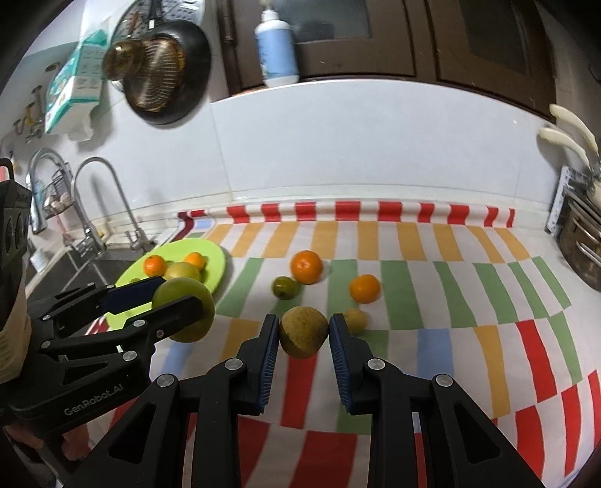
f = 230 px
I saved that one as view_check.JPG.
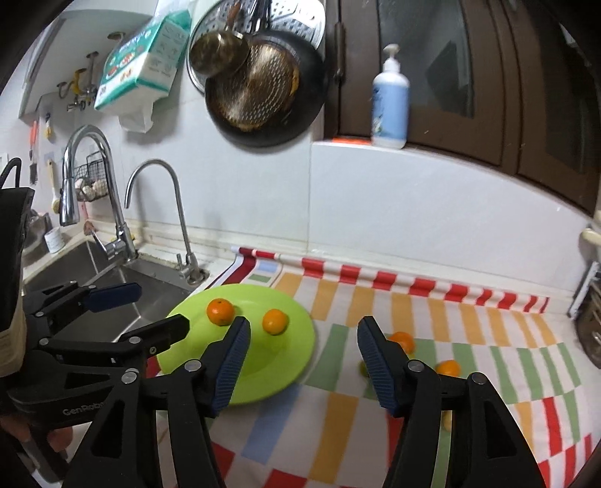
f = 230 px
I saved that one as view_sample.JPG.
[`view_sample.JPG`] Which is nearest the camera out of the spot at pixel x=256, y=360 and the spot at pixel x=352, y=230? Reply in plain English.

the spot at pixel x=256, y=360

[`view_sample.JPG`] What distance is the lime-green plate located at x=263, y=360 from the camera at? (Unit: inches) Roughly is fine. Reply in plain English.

Close to 11 inches.

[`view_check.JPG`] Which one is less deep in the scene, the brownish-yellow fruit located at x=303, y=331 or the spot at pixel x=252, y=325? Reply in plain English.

The brownish-yellow fruit located at x=303, y=331 is closer.

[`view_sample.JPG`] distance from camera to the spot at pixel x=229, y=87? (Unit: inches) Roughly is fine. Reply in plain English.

Close to 11 inches.

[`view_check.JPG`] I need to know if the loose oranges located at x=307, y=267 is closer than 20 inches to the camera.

Yes.

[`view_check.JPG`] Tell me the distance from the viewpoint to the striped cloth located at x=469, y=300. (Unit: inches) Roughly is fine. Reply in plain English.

That's 9 inches.

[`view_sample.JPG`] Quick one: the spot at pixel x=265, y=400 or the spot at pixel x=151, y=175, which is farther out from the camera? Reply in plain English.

The spot at pixel x=151, y=175, I'd say.

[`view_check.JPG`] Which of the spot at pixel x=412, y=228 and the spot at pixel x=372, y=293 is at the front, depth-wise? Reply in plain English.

Pretty sure it's the spot at pixel x=372, y=293.

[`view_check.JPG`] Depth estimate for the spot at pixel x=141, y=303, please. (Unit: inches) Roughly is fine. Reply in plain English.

Somewhere near 6 inches.

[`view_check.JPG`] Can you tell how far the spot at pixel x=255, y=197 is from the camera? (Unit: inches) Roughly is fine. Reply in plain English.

About 17 inches from the camera.

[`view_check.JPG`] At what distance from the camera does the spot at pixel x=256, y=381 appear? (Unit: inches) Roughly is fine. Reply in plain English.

About 3 inches.

